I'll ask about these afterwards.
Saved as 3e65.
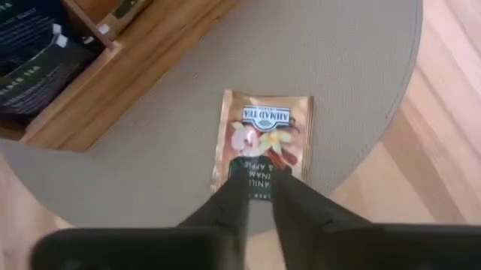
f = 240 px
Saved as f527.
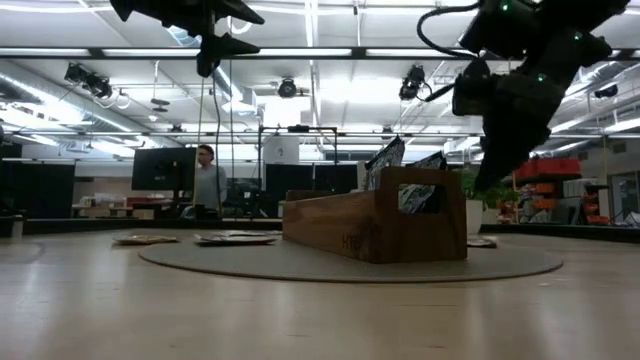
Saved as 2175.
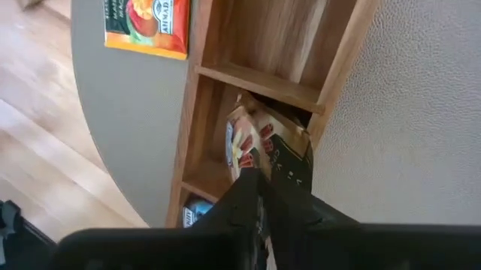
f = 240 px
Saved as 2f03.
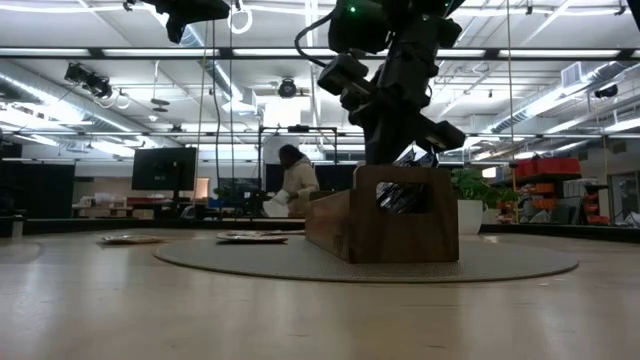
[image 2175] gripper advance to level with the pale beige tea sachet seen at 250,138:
2.0 cm.
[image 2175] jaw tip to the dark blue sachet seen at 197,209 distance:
8.1 cm.
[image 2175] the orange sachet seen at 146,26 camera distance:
18.2 cm.
